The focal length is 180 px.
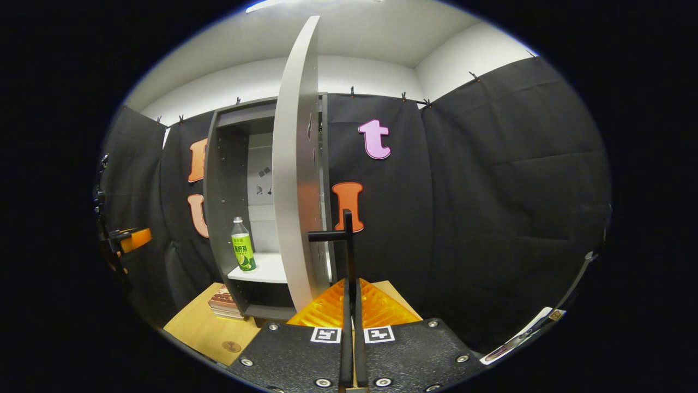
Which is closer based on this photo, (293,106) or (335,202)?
(293,106)

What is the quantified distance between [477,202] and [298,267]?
35.87 inches

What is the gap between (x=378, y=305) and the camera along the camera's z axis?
8.9cm

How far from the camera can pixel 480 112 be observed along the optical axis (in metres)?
0.586

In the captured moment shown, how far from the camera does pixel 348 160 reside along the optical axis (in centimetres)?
96.5

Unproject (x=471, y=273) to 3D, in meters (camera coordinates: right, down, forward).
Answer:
(0.657, 0.448, 0.700)

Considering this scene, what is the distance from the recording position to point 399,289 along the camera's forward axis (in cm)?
100.1

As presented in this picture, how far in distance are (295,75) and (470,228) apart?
0.986 meters

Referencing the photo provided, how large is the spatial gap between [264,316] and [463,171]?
117.3cm

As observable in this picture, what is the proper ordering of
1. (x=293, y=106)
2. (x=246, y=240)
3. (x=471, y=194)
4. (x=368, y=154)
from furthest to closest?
(x=368, y=154) > (x=471, y=194) > (x=246, y=240) > (x=293, y=106)

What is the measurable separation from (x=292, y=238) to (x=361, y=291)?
0.066 metres

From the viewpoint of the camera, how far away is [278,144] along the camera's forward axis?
98mm

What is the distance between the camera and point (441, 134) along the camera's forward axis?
0.924m

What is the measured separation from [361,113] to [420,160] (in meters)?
0.500

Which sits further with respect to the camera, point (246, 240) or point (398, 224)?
point (398, 224)

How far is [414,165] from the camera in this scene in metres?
1.011

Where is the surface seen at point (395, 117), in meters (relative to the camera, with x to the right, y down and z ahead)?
(0.302, -0.625, 1.013)

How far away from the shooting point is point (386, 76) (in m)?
1.132

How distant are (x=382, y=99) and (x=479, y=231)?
3.599ft

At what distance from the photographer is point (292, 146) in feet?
0.329

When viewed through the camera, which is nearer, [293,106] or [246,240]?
[293,106]

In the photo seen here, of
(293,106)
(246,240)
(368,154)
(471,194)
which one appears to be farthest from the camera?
(368,154)

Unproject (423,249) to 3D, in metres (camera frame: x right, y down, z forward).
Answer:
(0.474, 0.357, 1.011)
